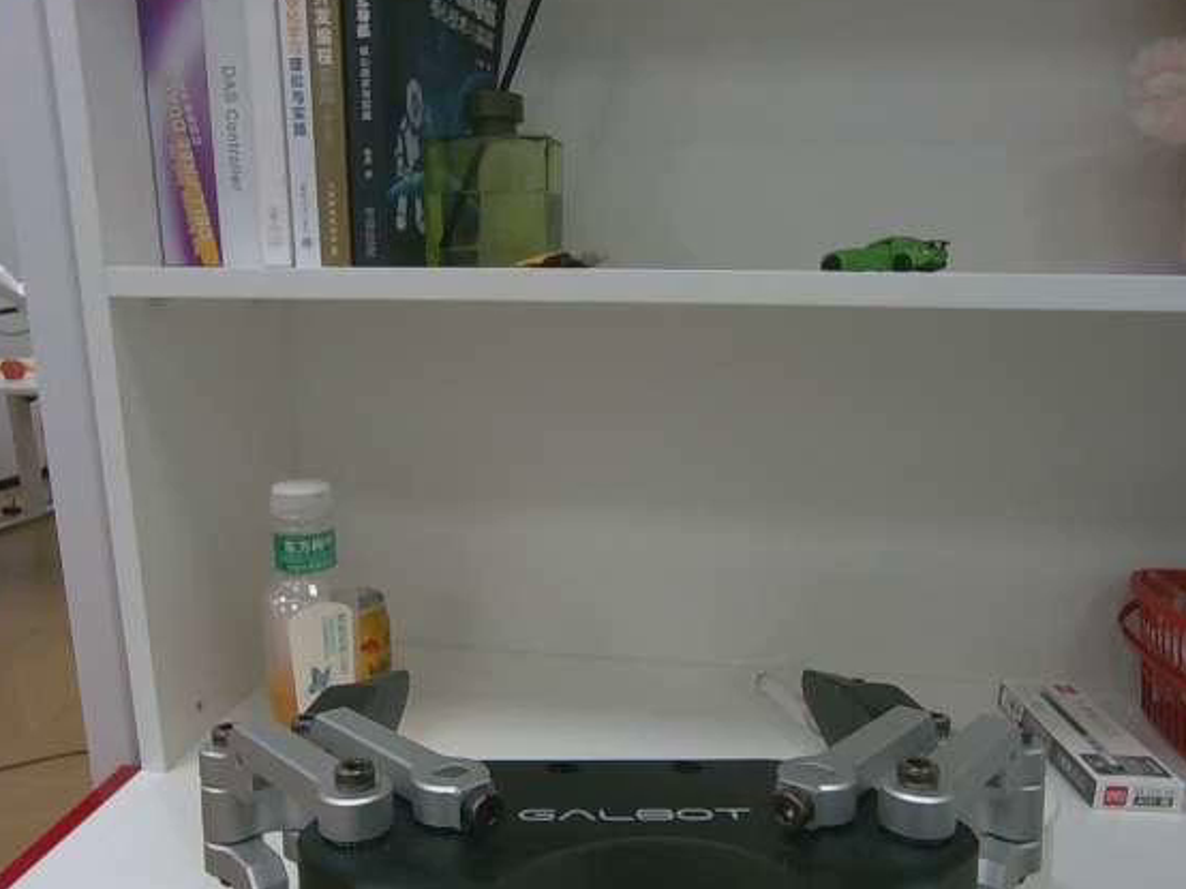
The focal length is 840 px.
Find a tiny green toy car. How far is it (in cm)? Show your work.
Pixel: (887, 255)
Endpoints: (827, 254), (947, 254)
Apparent size = 947 - 827 = 120 px
Real size ≈ 7.6 cm
Depth = focal length · real size / apparent size = 840 · 7.6 / 120 = 53.2 cm
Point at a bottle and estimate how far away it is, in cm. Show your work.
Pixel: (491, 183)
Endpoints: (427, 177), (559, 177)
Apparent size = 559 - 427 = 132 px
Real size ≈ 9.2 cm
Depth = focal length · real size / apparent size = 840 · 9.2 / 132 = 58.5 cm
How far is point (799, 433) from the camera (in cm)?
70.4
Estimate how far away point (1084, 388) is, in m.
0.664
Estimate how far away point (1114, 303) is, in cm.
43.5
